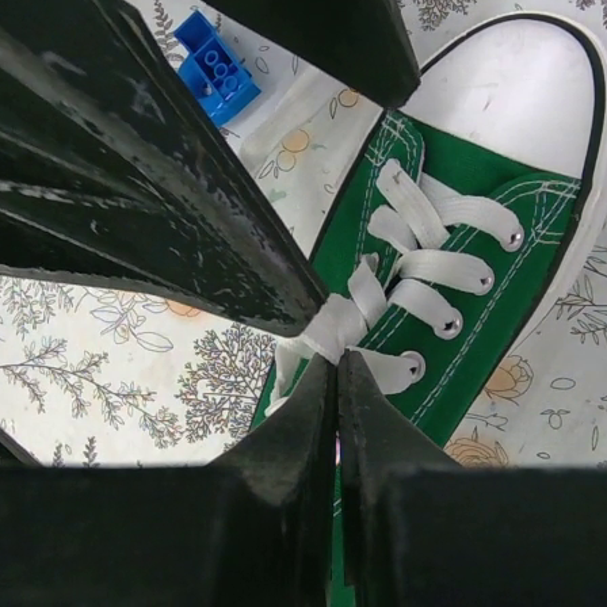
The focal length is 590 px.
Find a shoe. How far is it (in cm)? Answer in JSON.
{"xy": [465, 220], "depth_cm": 17.8}
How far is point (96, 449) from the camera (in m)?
0.278
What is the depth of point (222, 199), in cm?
8.8
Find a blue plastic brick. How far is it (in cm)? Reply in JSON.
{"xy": [214, 75], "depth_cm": 25.3}
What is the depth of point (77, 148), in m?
0.087
